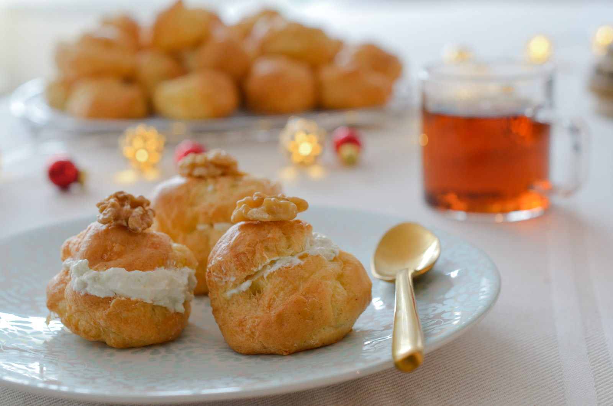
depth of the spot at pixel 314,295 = 13.2 inches
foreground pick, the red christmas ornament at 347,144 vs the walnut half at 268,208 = The walnut half
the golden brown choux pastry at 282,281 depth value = 13.2 inches
